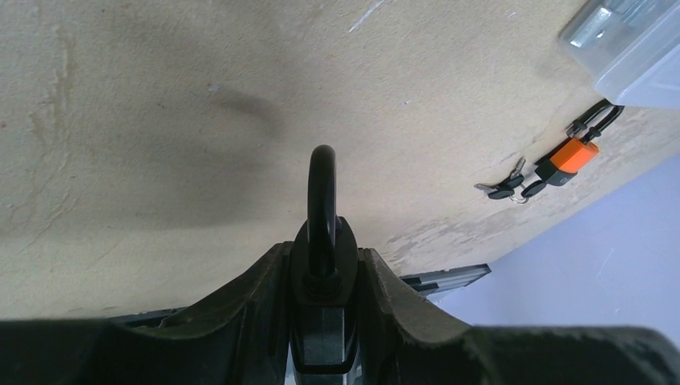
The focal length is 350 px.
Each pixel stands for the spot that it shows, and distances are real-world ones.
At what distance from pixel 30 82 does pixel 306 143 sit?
100mm

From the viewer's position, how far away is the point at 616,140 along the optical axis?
35.3cm

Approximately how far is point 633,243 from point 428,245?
440 millimetres

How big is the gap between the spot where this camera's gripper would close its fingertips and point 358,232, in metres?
0.143

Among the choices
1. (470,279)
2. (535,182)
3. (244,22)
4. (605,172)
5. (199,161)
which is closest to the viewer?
(244,22)

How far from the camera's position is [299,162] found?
7.02 inches

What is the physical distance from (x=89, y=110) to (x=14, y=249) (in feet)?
0.302

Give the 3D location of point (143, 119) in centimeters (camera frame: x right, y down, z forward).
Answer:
(-7.2, -2.7, 12.2)

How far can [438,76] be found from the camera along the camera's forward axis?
0.164 metres

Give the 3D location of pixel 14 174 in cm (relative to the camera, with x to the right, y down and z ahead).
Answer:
(-11.7, -0.7, 12.0)

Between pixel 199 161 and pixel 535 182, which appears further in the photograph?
pixel 535 182

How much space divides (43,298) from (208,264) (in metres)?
0.088

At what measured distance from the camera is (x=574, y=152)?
0.289 metres

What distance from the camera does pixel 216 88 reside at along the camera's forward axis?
0.123 m

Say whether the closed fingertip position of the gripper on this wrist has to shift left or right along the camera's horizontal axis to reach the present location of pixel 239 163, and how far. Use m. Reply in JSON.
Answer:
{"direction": "left", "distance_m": 0.042}

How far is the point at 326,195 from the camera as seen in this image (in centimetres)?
10.3

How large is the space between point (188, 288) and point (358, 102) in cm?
19.1

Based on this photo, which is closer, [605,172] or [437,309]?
[437,309]

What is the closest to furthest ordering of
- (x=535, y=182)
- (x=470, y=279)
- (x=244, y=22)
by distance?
(x=244, y=22) → (x=535, y=182) → (x=470, y=279)

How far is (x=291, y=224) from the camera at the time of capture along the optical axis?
23.2cm

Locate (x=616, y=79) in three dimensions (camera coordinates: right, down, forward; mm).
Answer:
(121, -52, 152)

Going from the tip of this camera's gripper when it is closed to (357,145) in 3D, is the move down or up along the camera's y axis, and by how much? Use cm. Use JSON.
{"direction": "up", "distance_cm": 5.1}

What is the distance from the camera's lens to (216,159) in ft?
0.500

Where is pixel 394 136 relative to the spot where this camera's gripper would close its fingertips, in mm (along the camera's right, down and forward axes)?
(35, -57, 43)

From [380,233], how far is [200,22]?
23.9 cm

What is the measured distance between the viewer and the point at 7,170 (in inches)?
4.64

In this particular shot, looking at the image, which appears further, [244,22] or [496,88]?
[496,88]
